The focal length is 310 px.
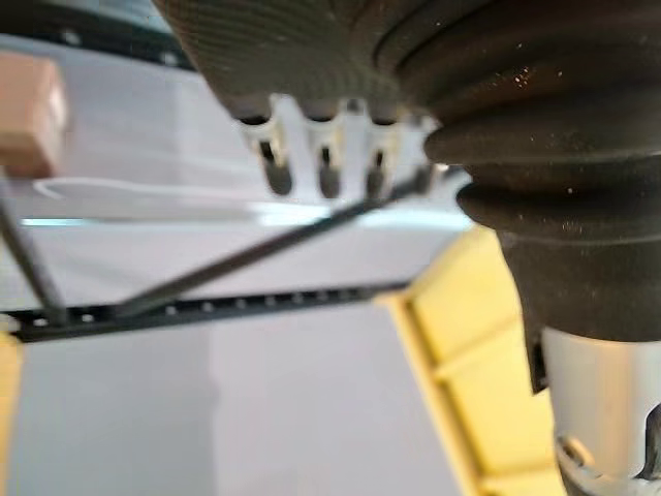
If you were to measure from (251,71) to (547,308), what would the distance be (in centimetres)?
10.8

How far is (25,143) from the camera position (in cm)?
80.2

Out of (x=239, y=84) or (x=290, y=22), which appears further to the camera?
(x=239, y=84)

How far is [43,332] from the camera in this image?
0.42 meters

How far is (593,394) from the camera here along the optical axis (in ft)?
0.33

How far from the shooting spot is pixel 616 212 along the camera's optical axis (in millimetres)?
55

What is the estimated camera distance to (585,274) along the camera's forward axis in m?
0.08

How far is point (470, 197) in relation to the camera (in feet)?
0.27

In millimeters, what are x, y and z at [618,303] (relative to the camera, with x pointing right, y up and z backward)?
(65, -11, -73)

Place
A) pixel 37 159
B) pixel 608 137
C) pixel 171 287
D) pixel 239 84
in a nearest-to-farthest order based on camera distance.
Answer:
pixel 608 137, pixel 239 84, pixel 171 287, pixel 37 159

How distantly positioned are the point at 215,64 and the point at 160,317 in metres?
0.52

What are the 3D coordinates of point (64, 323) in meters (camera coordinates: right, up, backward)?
(-0.384, -0.094, -0.436)

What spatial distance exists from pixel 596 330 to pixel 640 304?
0.02 m

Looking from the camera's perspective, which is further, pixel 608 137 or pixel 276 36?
pixel 276 36

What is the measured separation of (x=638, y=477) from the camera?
10.7 centimetres

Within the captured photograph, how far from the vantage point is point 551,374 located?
11.0 centimetres

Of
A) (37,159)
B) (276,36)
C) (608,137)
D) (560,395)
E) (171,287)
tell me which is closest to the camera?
(608,137)

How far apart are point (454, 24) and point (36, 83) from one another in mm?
1192

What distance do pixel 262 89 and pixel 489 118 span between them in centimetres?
6.9

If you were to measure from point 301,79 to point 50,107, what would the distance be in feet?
3.76

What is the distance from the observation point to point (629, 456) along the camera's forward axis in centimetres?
10.6

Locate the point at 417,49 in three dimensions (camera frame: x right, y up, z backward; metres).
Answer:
(0.015, 0.040, -0.060)

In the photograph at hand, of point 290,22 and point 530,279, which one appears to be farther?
point 530,279
